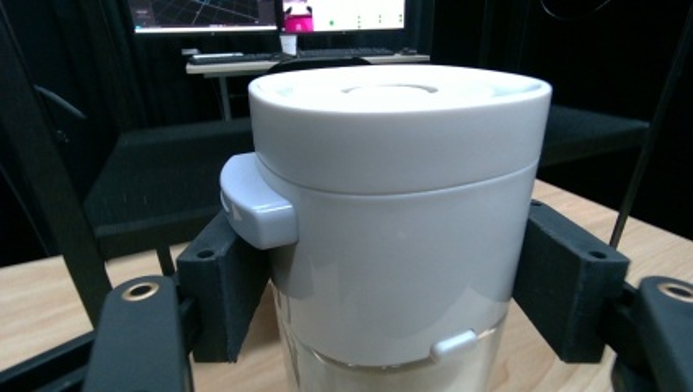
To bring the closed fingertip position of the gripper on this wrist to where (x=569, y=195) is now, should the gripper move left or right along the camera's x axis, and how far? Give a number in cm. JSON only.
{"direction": "right", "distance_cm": 31.1}

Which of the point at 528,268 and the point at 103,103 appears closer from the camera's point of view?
the point at 528,268

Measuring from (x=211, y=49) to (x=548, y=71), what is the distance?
57.96 inches

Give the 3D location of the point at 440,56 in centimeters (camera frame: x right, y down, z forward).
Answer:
(32.4, -48.4, 122.2)

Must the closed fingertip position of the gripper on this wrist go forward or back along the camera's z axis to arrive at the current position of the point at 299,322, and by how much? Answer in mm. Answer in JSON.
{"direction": "back", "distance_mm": 33}

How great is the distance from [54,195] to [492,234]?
0.532ft

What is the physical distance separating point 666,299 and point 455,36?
1.245 meters

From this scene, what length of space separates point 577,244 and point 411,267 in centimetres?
3.7

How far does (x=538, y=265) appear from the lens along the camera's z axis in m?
0.081

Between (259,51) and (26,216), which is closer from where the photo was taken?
(26,216)

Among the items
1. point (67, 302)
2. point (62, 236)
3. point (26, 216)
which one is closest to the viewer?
point (62, 236)

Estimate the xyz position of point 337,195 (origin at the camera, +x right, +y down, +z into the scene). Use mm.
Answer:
(-2, 0, 61)

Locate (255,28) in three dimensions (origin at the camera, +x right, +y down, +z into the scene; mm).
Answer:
(-430, -795, 1671)

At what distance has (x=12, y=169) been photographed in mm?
1053

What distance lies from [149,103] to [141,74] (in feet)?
0.471

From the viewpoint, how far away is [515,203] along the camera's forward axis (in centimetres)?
7.0

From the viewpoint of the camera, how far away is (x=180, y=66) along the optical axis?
181.3 centimetres

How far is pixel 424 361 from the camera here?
0.075m

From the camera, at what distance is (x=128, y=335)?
2.15 inches

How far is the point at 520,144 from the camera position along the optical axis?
0.063 metres

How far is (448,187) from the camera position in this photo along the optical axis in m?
0.060

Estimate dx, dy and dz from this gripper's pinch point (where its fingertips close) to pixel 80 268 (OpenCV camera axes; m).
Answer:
(-0.128, 0.025, 0.043)

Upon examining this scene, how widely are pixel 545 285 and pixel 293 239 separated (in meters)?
0.057

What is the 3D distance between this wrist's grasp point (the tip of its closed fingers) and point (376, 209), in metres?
0.053

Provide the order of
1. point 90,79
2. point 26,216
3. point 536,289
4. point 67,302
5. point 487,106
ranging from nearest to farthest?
point 487,106 < point 536,289 < point 67,302 < point 26,216 < point 90,79

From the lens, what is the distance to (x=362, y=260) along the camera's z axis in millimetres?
66

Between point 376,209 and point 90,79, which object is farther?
point 90,79
